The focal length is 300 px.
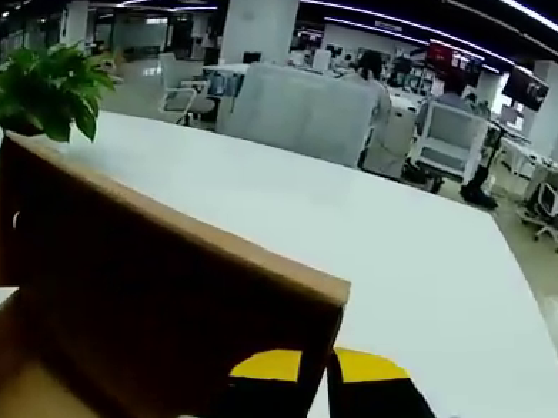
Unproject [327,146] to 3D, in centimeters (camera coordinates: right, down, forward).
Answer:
(15.6, -20.5, 95.4)

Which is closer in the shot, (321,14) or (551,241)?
(551,241)

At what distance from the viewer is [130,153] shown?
768 mm

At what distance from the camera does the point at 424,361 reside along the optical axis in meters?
0.33

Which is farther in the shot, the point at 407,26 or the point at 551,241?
the point at 407,26

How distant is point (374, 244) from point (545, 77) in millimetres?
6156

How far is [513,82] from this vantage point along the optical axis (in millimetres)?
2254

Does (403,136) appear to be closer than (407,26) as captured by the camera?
Yes

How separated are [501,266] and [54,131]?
1036 millimetres

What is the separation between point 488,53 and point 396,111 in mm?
4006

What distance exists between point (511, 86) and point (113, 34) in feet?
23.27

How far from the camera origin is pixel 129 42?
5.10m

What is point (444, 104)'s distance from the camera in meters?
1.98

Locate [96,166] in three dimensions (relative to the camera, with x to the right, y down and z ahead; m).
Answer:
(-0.481, -0.112, 0.678)

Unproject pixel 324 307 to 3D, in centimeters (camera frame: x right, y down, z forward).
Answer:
(1.7, 3.8, 11.0)

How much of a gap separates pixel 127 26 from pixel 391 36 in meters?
5.45

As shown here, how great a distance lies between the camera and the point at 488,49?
4165 mm

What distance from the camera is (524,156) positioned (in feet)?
8.34

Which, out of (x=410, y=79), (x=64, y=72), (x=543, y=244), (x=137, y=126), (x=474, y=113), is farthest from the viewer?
(x=410, y=79)

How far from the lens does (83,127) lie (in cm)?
56.1

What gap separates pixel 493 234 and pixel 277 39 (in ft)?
17.49

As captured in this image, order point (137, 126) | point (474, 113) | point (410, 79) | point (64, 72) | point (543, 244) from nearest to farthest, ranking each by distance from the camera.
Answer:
point (64, 72)
point (137, 126)
point (474, 113)
point (543, 244)
point (410, 79)

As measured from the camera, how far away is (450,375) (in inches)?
12.26
